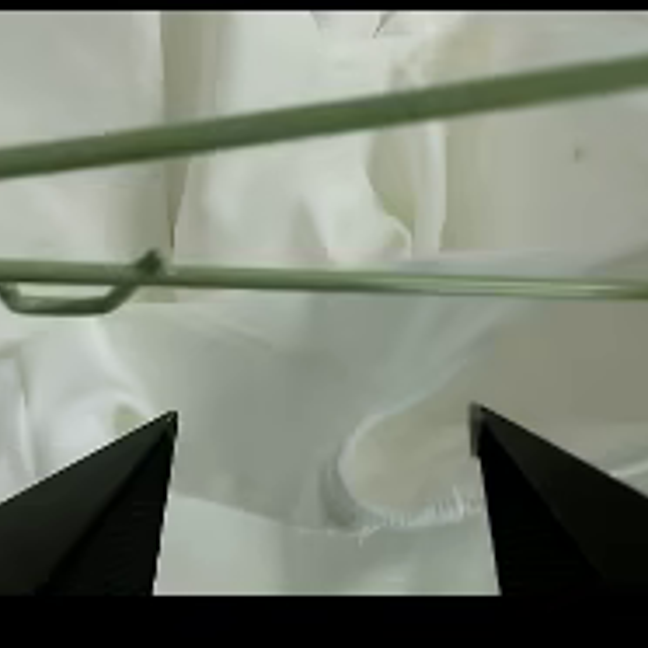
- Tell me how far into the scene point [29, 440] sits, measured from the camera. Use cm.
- 27.0 centimetres
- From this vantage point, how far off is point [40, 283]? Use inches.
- 10.9 inches
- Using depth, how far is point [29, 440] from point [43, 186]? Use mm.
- 85 millimetres
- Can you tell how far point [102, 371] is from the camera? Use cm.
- 29.5 centimetres
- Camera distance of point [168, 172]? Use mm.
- 313 millimetres
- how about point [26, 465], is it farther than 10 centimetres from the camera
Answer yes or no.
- Yes
